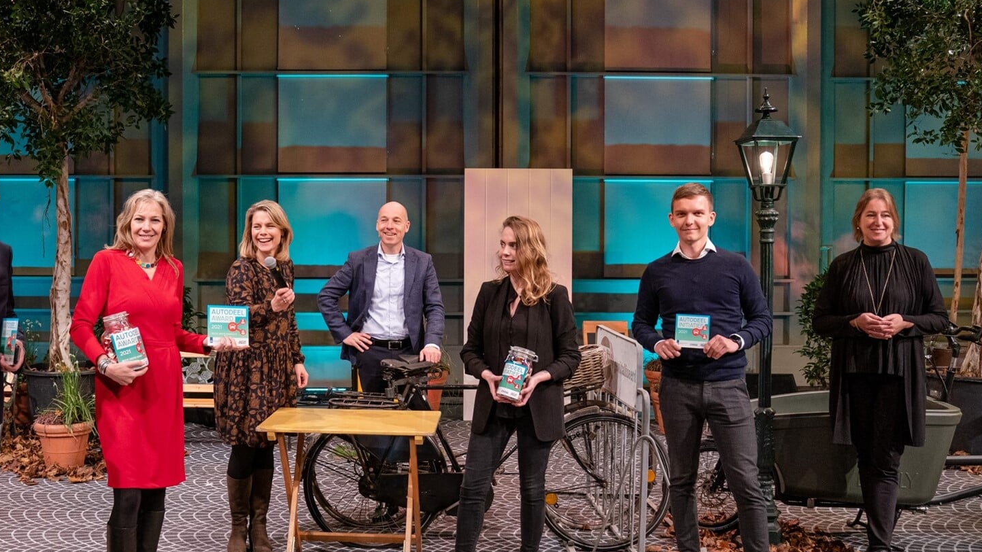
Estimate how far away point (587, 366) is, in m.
4.707
